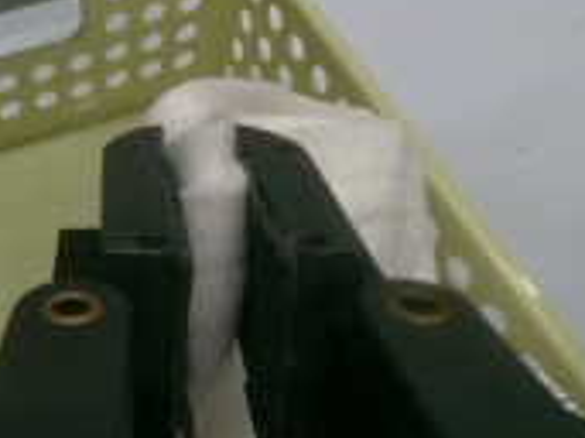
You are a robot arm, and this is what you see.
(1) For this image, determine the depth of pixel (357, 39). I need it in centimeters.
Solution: Roughly 35.9 centimeters.
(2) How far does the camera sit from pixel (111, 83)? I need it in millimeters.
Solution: Roughly 289 millimeters.
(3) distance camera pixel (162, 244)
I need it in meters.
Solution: Roughly 0.080 meters.
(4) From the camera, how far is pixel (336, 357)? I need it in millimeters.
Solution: Roughly 83 millimeters.
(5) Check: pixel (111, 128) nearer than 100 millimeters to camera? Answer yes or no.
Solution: No.
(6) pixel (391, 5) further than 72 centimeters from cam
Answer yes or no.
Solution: No.
